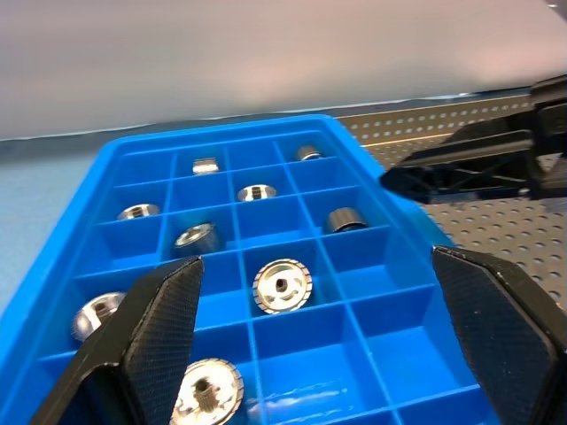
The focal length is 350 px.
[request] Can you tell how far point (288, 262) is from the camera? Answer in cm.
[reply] Somewhere near 23.4 cm.
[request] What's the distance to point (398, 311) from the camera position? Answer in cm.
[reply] That's 20.7 cm.
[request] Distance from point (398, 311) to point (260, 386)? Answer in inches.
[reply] My estimate is 3.7 in.
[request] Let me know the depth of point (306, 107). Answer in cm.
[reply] 54.2 cm.
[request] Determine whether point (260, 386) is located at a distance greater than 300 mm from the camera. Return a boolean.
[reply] false
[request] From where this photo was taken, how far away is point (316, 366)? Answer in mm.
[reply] Estimated at 203 mm.
